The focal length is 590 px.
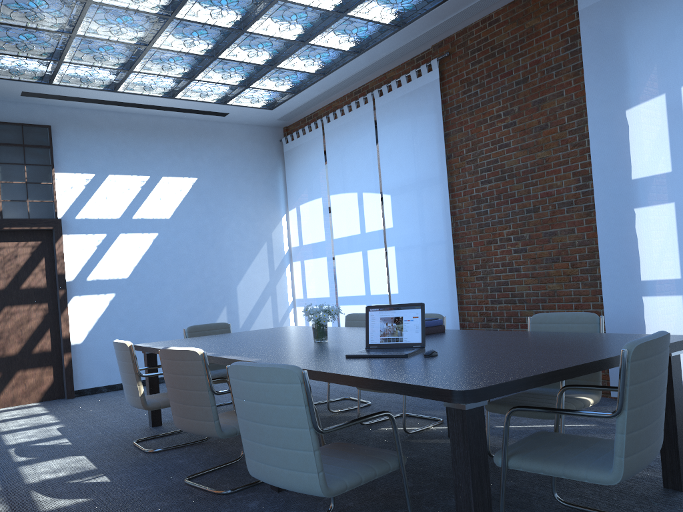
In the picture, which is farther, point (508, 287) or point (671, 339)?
point (508, 287)

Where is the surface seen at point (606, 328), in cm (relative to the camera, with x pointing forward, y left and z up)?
(534, -240, -44)

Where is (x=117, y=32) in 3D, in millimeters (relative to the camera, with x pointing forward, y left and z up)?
(6087, 2312, 2548)

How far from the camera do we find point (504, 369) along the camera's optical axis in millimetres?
2564

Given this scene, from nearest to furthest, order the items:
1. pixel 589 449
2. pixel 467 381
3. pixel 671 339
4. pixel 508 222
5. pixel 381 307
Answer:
pixel 467 381, pixel 589 449, pixel 671 339, pixel 381 307, pixel 508 222

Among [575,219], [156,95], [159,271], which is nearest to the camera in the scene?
[575,219]

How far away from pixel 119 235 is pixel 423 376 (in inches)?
276

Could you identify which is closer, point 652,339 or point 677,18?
point 652,339

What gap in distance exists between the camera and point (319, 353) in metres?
3.79

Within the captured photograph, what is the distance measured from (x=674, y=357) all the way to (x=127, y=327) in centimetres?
722

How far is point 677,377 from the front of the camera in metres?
3.16

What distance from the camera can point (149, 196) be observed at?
8772 millimetres

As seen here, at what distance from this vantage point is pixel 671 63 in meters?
4.74

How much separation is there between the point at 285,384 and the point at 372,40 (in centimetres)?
543

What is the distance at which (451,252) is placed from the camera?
6.88 m

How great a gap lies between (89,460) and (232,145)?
606 cm

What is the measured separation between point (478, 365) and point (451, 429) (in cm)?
49

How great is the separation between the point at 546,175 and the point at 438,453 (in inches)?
123

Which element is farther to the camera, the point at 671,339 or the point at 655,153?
the point at 655,153

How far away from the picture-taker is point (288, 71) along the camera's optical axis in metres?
7.56

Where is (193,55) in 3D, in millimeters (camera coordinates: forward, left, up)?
(6791, 1698, 2582)

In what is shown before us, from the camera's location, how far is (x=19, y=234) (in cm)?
783

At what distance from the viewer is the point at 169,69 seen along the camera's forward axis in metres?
7.19
